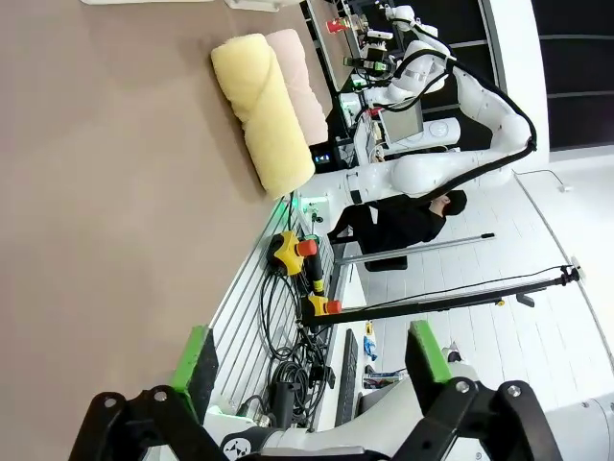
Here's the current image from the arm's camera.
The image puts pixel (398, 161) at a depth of 93 centimetres.
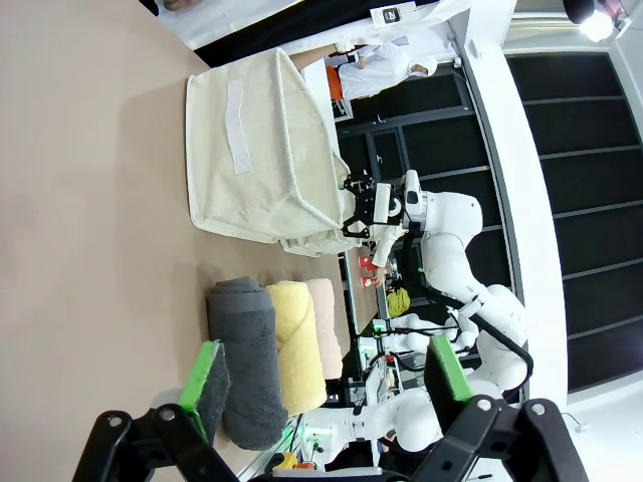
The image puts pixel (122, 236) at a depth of 30 centimetres.
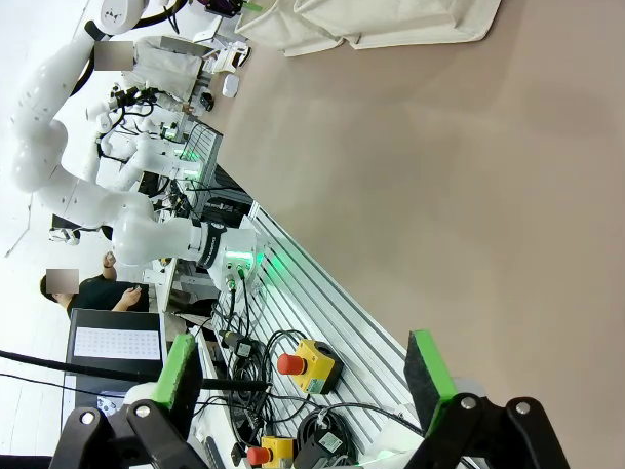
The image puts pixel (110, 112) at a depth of 162 centimetres.
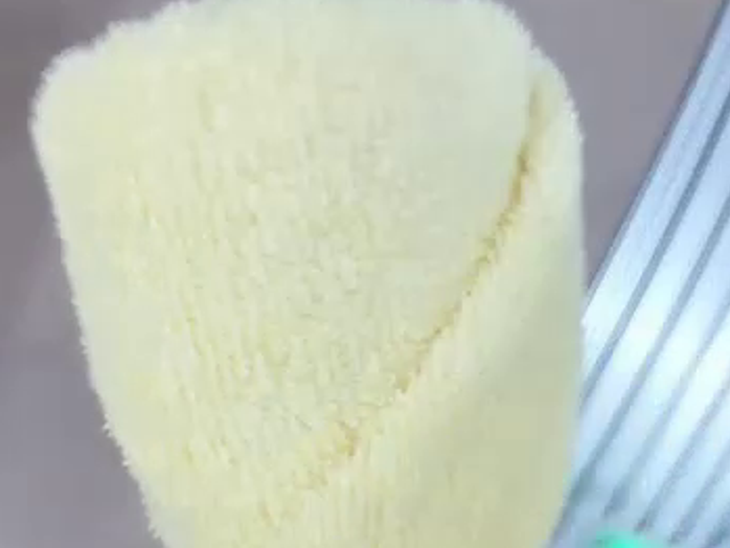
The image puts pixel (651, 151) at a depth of 30 centimetres.
